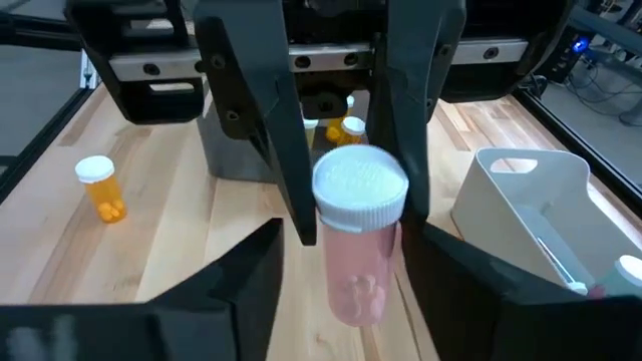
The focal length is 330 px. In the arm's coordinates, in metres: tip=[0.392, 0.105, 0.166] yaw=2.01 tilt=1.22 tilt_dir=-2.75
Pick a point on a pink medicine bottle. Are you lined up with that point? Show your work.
Pink medicine bottle: pixel (359, 179)
Where the gripper would land if lowered vertically: (350, 234)
Offset right in the picture ≈ -0.005 m (as if seen from straight overhead; perspective puts the point's pixel right of the landing spot)
Offset up in the picture ≈ -0.011 m (as if seen from straight overhead; perspective puts the point's pixel above the landing spot)
Picture right, in the arm's axes = (cos(yaw), sin(yaw)) = (cos(2.01), sin(2.01)) = (-0.425, 0.905)
Picture up, in the arm's axes = (-sin(yaw), cos(yaw)) = (-0.905, -0.425)
Move = offset right * picture right + offset up * picture up = -0.005 * (-0.425, 0.905) + (-0.011) * (-0.905, -0.425) = (0.012, 0.000) m
New position = tip + move = (0.392, 0.105) + (0.012, 0.000) = (0.404, 0.105) m
Distance to move = sqrt(0.012^2 + 0.000^2) = 0.012 m
Lined up (within 0.02 m)? 0.012 < 0.02, so yes
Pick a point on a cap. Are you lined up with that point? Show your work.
Cap: pixel (353, 125)
Where the gripper would land if lowered vertically: (350, 234)
Offset right in the picture ≈ 0.039 m
Offset up in the picture ≈ 0.236 m
Picture right, in the arm's axes = (cos(yaw), sin(yaw)) = (cos(2.01), sin(2.01)) = (-0.425, 0.905)
Picture up, in the arm's axes = (-sin(yaw), cos(yaw)) = (-0.905, -0.425)
Move = offset right * picture right + offset up * picture up = 0.039 * (-0.425, 0.905) + 0.236 * (-0.905, -0.425) = (-0.230, -0.065) m
New position = tip + move = (0.392, 0.105) + (-0.230, -0.065) = (0.162, 0.040) m
Distance to move = sqrt((-0.230)^2 + (-0.065)^2) = 0.239 m
Lined up (within 0.02 m)? 0.239 >= 0.02, so no
